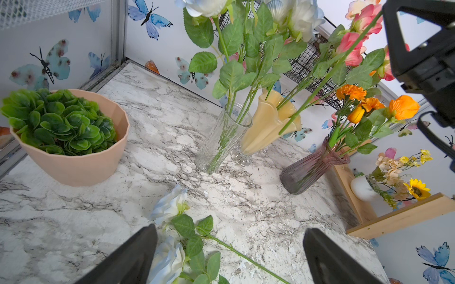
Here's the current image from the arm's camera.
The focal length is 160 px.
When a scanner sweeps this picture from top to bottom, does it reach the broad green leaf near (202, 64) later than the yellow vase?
no
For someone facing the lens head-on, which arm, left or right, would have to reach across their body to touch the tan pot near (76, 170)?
left
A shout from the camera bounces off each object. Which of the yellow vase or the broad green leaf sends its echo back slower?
the yellow vase
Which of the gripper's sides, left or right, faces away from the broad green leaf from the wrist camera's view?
right
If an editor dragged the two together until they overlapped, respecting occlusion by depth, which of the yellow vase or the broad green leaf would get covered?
the yellow vase
